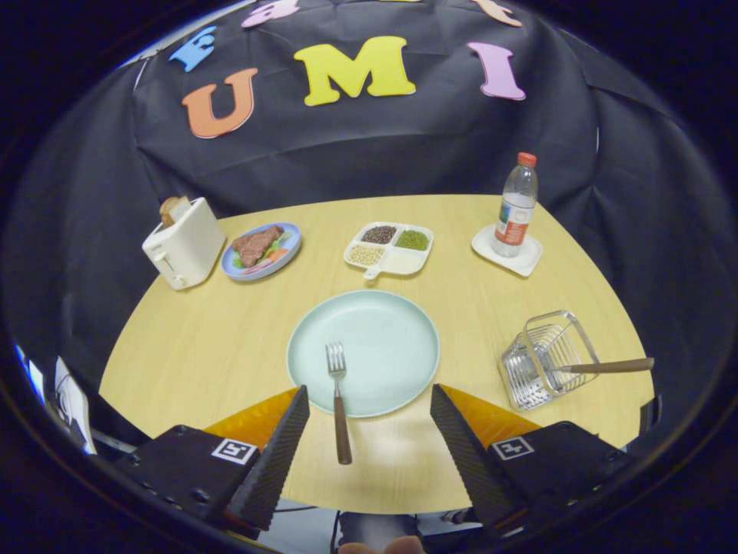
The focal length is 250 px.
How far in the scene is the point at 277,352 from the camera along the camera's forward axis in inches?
13.35

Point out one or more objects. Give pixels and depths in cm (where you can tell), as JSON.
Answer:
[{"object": "plate", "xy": [400, 347], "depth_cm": 32.5}, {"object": "wire holder", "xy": [546, 358]}, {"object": "table", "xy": [200, 347], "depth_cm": 34.9}]

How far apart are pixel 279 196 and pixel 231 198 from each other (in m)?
0.199

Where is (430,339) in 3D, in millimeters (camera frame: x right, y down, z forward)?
(83, 96, 316)

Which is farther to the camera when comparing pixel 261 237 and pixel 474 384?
pixel 261 237

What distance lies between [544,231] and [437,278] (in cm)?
34.4

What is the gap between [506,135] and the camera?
59.2 centimetres

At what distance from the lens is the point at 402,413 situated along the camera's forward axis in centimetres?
25.2

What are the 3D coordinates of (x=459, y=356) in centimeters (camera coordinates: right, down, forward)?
(12.2, 12.3, 30.5)

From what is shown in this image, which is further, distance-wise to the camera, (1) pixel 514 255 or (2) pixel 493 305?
(1) pixel 514 255

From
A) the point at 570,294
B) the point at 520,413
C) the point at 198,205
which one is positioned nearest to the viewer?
the point at 520,413

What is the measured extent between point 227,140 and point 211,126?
0.357 feet

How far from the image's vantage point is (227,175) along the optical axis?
710mm

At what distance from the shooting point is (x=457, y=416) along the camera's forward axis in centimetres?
9.4

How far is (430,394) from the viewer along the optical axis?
26.8cm

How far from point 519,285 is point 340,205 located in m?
0.536

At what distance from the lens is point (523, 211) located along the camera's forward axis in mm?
352

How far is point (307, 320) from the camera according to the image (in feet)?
1.164
